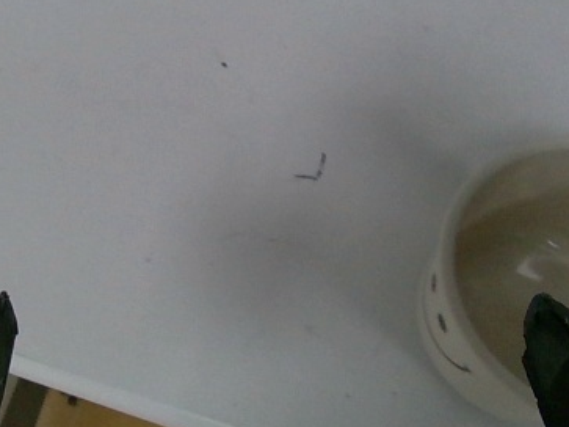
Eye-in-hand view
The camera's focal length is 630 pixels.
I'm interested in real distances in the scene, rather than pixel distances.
How far is the spot at 220,253 from the spot at 304,306? around 4.7 centimetres
How far is the spot at 257,91 from the spot at 101,36? around 10.3 centimetres
How far is the spot at 248,38 from the spot at 444,71? around 10.7 centimetres
Which is the far one, the spot at 101,36 or the spot at 304,306? the spot at 101,36
please estimate depth for the spot at 273,96 around 33.6 centimetres
